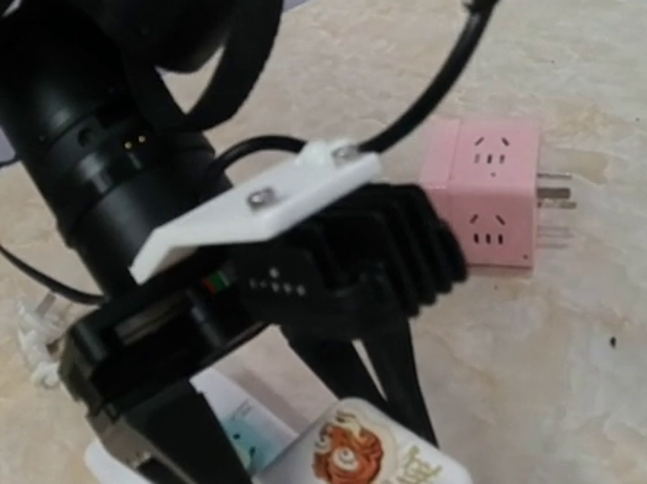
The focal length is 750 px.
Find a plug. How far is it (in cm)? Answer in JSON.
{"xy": [482, 180], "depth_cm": 36.4}
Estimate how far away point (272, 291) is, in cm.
16.3
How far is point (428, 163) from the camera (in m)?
0.383
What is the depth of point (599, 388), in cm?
33.4
